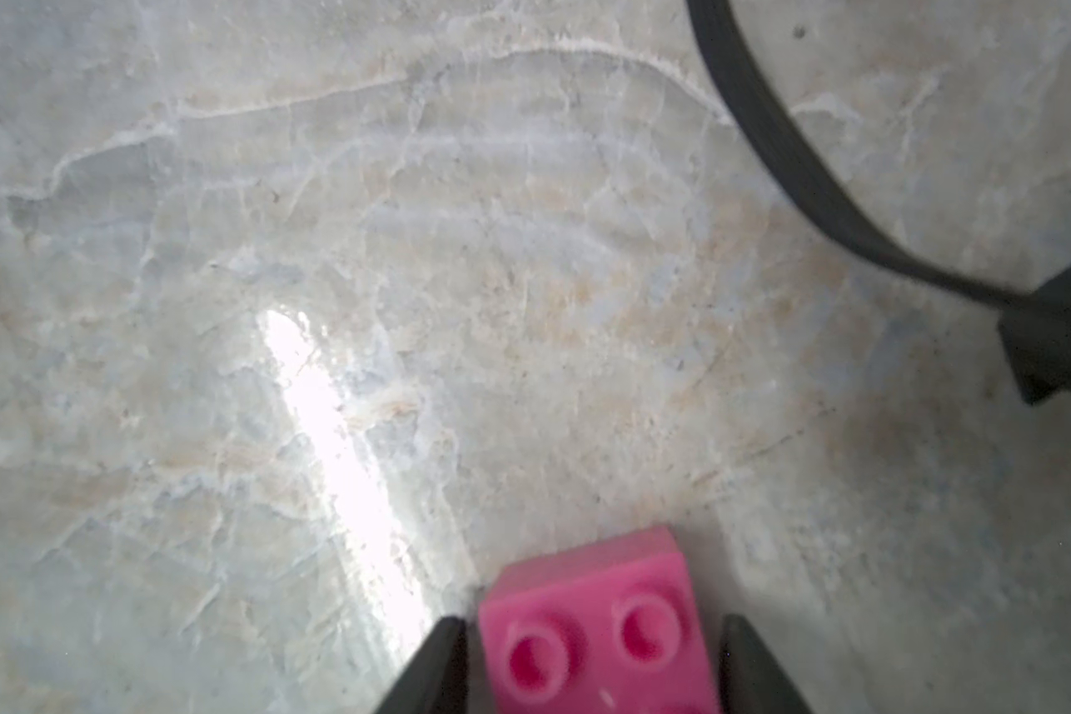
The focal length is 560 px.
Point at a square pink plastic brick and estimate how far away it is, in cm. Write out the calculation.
Location: (601, 682)
Edges: (497, 706), (708, 658)
Span in the image = sqrt((708 - 497)^2 + (706 - 658)^2) = 216 px
Physical span ≈ 3.1 cm
Depth = focal length * physical span / span in the image = 560 * 3.1 / 216 = 8.0 cm
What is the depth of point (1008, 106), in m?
0.111
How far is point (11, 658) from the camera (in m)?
0.101
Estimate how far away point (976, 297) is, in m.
0.106
